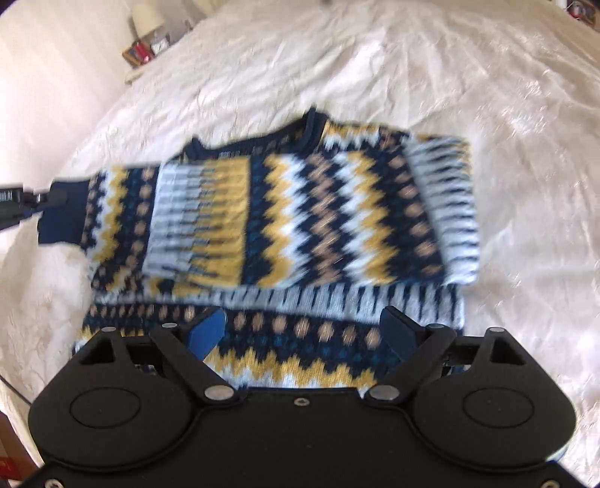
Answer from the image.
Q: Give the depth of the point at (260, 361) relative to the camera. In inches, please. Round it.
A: 7 inches
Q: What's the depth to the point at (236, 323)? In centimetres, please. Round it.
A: 20 centimetres
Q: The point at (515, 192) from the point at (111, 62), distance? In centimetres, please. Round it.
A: 204 centimetres
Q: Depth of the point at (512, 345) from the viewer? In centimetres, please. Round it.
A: 7 centimetres
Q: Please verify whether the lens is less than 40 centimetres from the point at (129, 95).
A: no
